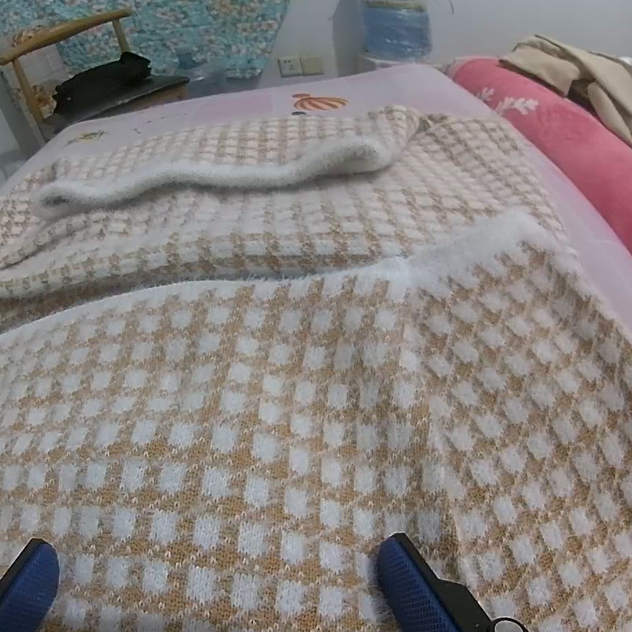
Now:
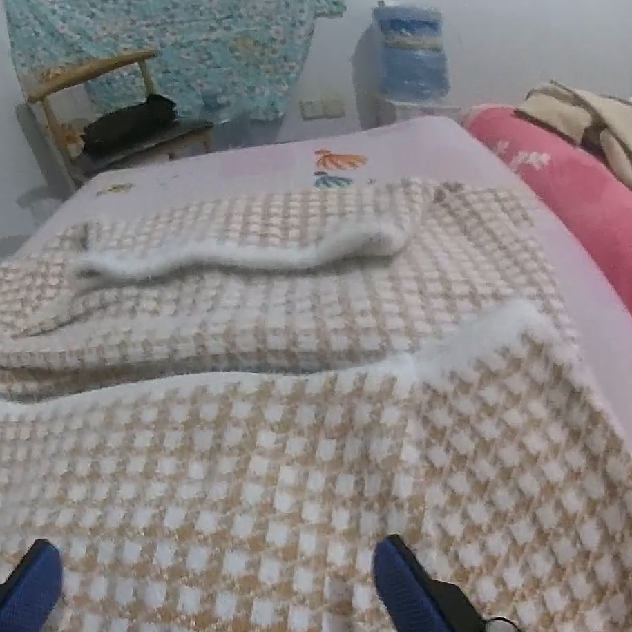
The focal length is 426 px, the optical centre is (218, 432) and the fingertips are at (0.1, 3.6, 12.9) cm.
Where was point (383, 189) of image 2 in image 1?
[365, 117]
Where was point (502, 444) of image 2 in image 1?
[509, 352]
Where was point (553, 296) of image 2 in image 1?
[549, 216]
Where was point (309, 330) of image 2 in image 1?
[291, 235]
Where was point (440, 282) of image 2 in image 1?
[429, 196]
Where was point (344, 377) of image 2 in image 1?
[331, 281]
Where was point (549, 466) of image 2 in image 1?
[562, 376]
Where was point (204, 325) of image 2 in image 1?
[176, 235]
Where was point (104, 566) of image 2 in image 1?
[66, 494]
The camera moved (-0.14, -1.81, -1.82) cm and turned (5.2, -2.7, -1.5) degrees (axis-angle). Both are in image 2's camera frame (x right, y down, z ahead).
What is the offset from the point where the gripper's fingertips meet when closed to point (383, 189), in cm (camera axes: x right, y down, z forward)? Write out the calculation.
Same point in image 1: (365, 117)
Lens distortion: too large to triangulate
Depth ≈ 23.8 cm
Right of the camera ≈ 11.2 cm
Down from the camera ≈ -16.4 cm
From the fingertips = (right, down, depth) - fingertips = (11.2, -16.4, 23.8) - (0.1, 3.6, 12.9) = (11.1, -20.0, 10.9) cm
Would closing now pinch that exact spot? no
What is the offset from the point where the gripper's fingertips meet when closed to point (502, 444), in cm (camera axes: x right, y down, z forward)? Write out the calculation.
Same point in image 1: (509, 352)
Lens distortion: too large to triangulate
Depth ≈ 13.2 cm
Right of the camera ≈ 10.5 cm
Down from the camera ≈ 0.4 cm
From the fingertips = (right, down, depth) - fingertips = (10.5, 0.4, 13.2) - (0.1, 3.6, 12.9) = (10.4, -3.2, 0.3) cm
Would closing now pinch that exact spot? no
